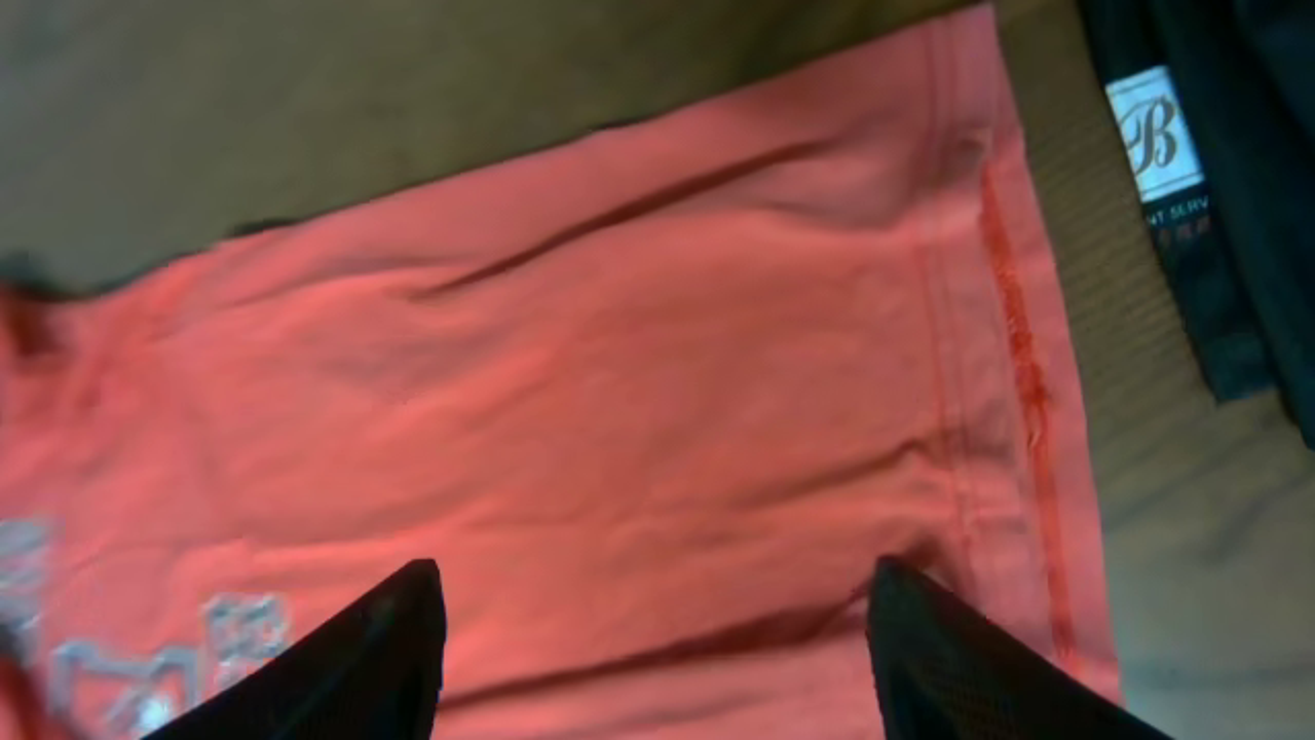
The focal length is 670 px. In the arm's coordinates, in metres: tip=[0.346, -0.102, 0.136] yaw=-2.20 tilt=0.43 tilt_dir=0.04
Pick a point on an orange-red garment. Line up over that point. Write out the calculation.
Orange-red garment: at (654, 371)
Where the gripper would land: (769, 427)
Gap right in the image: about -0.043 m
Gap up in the image: about 0.020 m
Image right, in the arm's axes = (cos(yaw), sin(yaw)) = (cos(-2.20), sin(-2.20)) = (-0.589, -0.808)
Image up, in the arm's axes = (-sin(yaw), cos(yaw)) = (0.808, -0.589)
Move = gap right * image right + gap up * image up = -0.043 * (-0.589, -0.808) + 0.020 * (0.808, -0.589) = (0.041, 0.023) m
Target = tip + move = (0.346, -0.102) + (0.041, 0.023) = (0.387, -0.079) m
Distance to move = sqrt(0.041^2 + 0.023^2) = 0.047 m
Lined up before the move (within 0.02 m)? 0.047 >= 0.02, so no
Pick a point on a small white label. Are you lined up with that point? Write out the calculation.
Small white label: at (1143, 99)
Where the gripper would land: (769, 427)
Gap right in the image: about 0.108 m
Gap up in the image: about 0.105 m
Image right, in the arm's axes = (cos(yaw), sin(yaw)) = (cos(-2.20), sin(-2.20)) = (-0.589, -0.808)
Image up, in the arm's axes = (-sin(yaw), cos(yaw)) = (0.808, -0.589)
Move = gap right * image right + gap up * image up = 0.108 * (-0.589, -0.808) + 0.105 * (0.808, -0.589) = (0.021, -0.149) m
Target = tip + move = (0.346, -0.102) + (0.021, -0.149) = (0.367, -0.251) m
Distance to move = sqrt(0.021^2 + (-0.149)^2) = 0.150 m
Lined up (within 0.02 m)? 0.150 >= 0.02, so no
